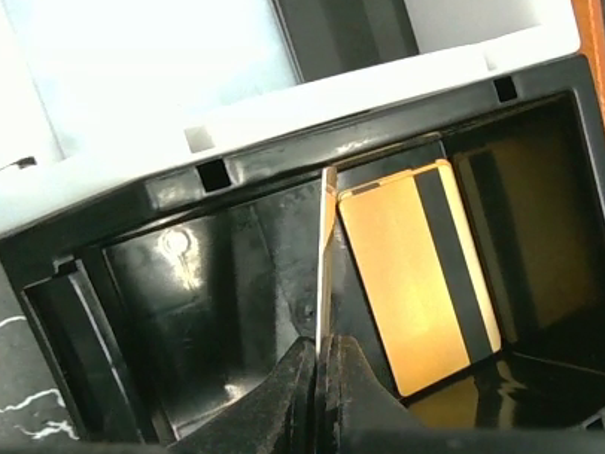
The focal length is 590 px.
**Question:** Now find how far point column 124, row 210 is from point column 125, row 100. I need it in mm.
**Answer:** 82 mm.

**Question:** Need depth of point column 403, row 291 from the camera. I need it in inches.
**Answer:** 9 in.

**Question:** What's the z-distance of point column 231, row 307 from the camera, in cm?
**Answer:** 20 cm.

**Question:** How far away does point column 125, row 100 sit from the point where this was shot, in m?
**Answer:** 0.21 m.

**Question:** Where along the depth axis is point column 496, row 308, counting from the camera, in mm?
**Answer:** 242 mm.

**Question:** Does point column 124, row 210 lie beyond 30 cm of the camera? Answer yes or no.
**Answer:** No.

